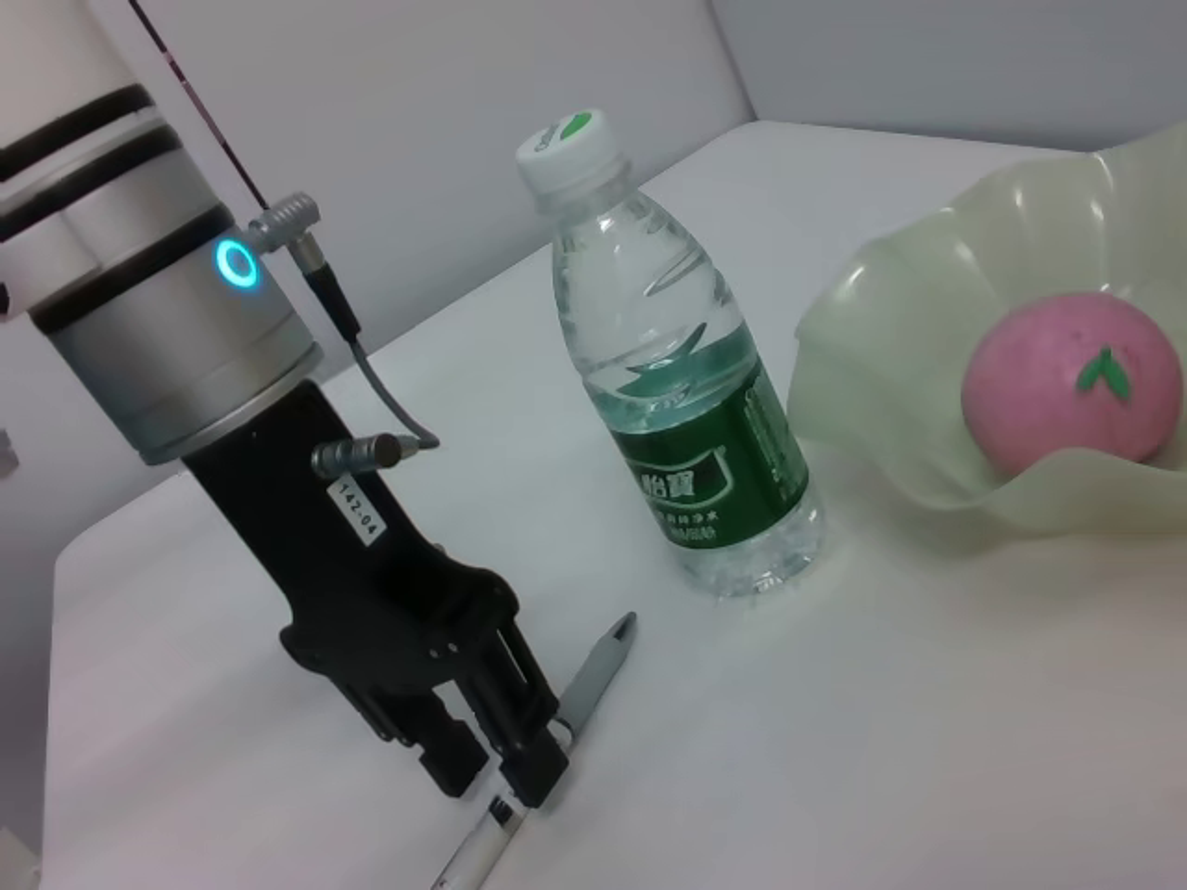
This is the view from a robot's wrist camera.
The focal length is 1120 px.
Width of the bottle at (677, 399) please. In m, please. 0.058m
